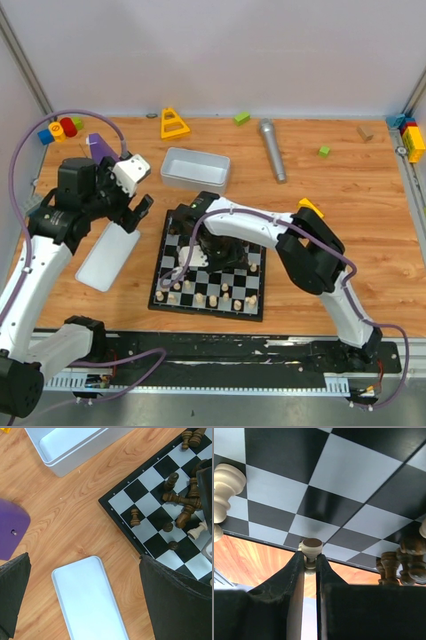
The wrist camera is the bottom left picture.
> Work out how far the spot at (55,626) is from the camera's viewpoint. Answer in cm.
35.5 centimeters
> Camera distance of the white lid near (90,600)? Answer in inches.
13.7 inches
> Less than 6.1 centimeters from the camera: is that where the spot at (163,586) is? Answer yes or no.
no
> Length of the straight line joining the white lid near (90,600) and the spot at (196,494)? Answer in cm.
25.1 centimeters
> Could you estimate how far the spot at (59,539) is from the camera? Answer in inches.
14.5 inches
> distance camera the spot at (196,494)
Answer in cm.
31.0 centimeters
